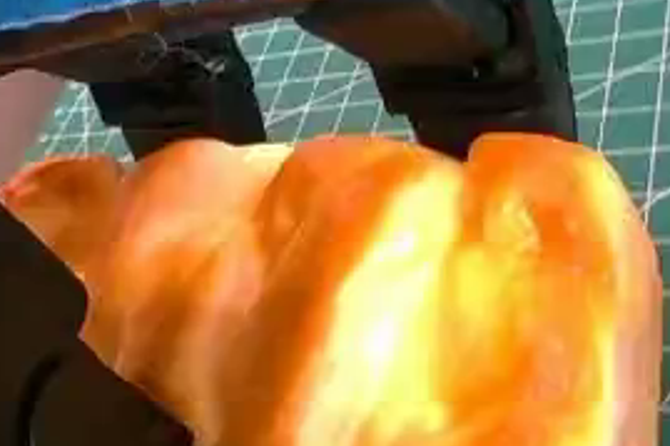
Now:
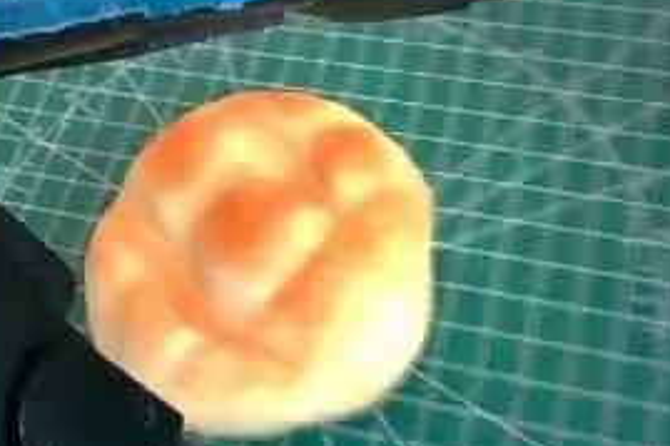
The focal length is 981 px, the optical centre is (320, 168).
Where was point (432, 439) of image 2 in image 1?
out of view
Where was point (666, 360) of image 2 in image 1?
out of view
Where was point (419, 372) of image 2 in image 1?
out of view
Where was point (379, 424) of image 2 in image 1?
out of view
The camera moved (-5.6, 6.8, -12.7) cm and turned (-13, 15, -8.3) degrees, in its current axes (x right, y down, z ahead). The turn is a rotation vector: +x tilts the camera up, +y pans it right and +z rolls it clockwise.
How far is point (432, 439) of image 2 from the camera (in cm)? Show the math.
Match in image 1: out of view, so can't triangulate
Estimated depth ≈ 21.3 cm
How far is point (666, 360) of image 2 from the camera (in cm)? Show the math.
Match in image 1: out of view, so can't triangulate
Estimated depth ≈ 21.3 cm
